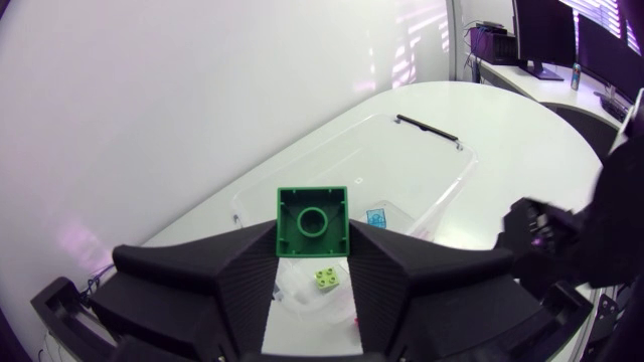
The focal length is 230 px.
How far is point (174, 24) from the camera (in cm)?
36.3
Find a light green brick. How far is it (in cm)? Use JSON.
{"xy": [326, 279], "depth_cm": 31.7}
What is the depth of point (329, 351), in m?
0.240
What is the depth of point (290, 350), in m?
0.249
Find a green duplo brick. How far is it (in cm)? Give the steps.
Position in the image: (313, 220)
Opposite edges: (312, 187), (312, 256)
Span in pixels = 256 - 187 = 69 px
True span ~ 3.3 cm
Distance = focal length * true span / span in pixels = 230 * 3.3 / 69 = 11.0 cm
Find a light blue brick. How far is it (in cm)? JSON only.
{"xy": [377, 217], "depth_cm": 38.1}
